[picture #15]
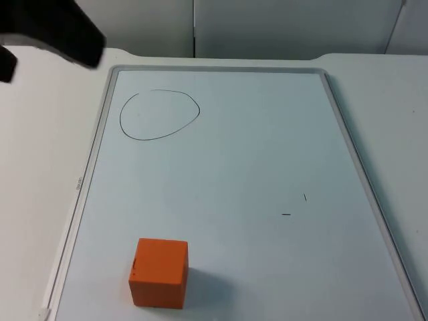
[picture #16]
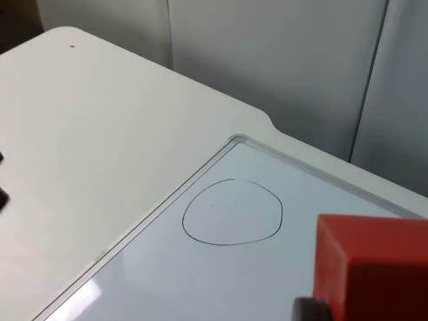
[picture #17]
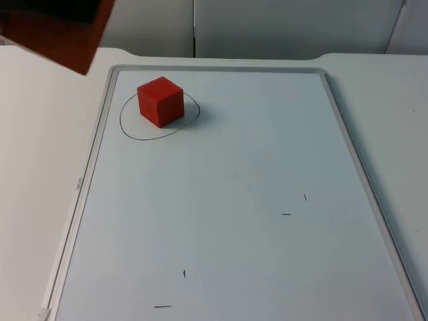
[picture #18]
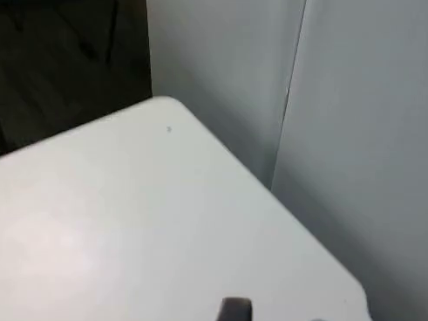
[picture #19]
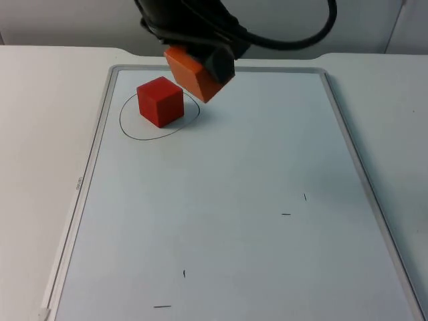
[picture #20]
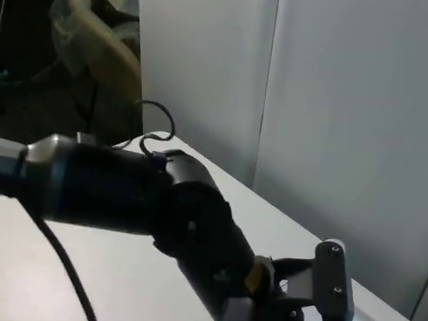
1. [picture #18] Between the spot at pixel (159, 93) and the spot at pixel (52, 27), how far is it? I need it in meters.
1.631m.
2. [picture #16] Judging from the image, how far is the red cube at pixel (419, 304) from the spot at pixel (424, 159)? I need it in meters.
0.752m.
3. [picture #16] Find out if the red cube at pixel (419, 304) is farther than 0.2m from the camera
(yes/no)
No.
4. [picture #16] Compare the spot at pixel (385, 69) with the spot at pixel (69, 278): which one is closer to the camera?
The spot at pixel (69, 278).
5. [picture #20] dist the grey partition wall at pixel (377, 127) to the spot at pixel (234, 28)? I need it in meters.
0.326m.
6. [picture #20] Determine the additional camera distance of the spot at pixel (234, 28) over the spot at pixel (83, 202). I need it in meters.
0.641m.
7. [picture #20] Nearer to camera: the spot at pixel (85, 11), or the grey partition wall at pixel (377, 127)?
The grey partition wall at pixel (377, 127).
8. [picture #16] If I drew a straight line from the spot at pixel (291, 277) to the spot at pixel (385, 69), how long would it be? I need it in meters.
0.329m.
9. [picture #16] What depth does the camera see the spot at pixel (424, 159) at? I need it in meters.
0.790m.
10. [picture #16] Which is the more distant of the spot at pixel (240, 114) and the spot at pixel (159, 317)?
The spot at pixel (240, 114).
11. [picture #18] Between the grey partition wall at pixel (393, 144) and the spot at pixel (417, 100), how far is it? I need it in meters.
0.070m.
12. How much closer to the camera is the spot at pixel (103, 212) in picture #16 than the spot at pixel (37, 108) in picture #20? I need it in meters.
2.093m.
